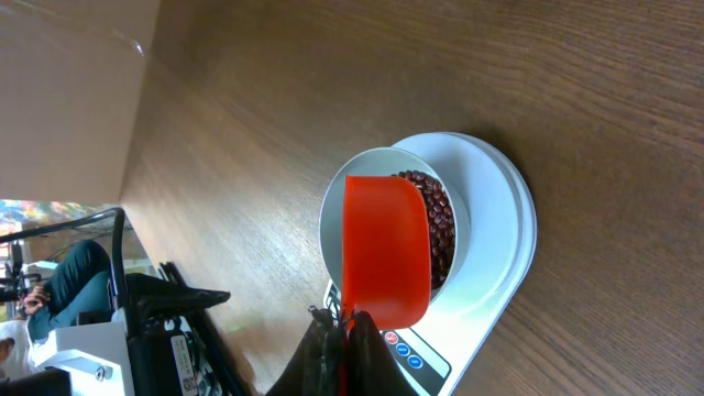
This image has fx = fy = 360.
Tell me the distance from the viewpoint to the point at (72,69).
About 75.7 cm

The point at (331,188) is how far from the camera?
About 28.7 cm

Pick the nearer of the point at (316,47) and the point at (131,157).
The point at (316,47)

how far the point at (290,186) from the point at (432,54)
About 23.1 cm

